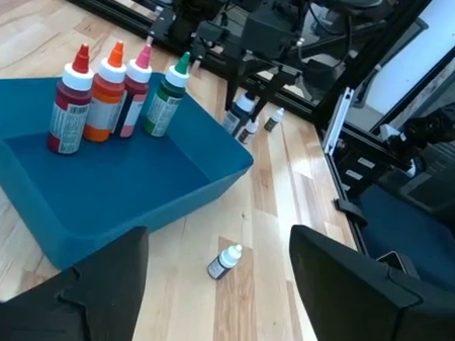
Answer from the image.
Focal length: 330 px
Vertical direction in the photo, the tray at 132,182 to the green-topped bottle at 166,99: up.
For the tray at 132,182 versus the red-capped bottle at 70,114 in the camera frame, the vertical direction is down.
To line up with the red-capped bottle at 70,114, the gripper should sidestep left.
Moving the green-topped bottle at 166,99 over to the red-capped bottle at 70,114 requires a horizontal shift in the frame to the left.
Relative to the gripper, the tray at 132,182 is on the left.
